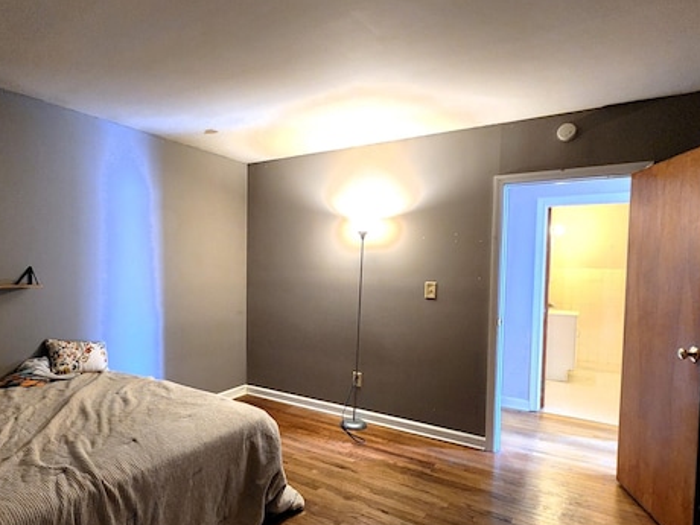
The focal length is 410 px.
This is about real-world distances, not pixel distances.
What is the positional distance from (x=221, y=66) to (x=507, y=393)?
3.98 meters

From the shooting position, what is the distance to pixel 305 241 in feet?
12.7

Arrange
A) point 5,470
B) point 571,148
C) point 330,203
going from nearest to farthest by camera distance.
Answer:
1. point 5,470
2. point 571,148
3. point 330,203

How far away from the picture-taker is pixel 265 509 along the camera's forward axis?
2.04m

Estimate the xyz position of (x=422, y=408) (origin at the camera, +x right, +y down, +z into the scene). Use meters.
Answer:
(0.56, 1.20, 3.38)

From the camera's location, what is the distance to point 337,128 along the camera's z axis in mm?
3154

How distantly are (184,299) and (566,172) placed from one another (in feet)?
10.3

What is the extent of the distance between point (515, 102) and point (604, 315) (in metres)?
4.60

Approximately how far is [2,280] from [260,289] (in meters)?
2.19

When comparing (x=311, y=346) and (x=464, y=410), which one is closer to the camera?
(x=464, y=410)

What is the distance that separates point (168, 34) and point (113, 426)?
183 cm

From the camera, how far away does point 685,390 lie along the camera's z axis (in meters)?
2.19

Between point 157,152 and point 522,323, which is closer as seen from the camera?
point 157,152

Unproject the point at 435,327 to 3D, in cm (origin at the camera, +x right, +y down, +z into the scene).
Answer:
(66, 53, 335)

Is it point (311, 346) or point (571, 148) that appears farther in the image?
point (311, 346)

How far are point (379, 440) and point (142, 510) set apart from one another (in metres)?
2.09

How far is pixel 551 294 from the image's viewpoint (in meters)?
6.36

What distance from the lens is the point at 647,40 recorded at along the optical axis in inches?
80.6

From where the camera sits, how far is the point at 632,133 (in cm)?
282

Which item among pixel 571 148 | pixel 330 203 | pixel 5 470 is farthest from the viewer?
pixel 330 203

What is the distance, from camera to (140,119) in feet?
9.44

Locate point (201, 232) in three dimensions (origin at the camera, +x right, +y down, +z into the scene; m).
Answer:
(-1.40, -0.28, 3.66)

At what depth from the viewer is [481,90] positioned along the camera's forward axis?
2548 millimetres
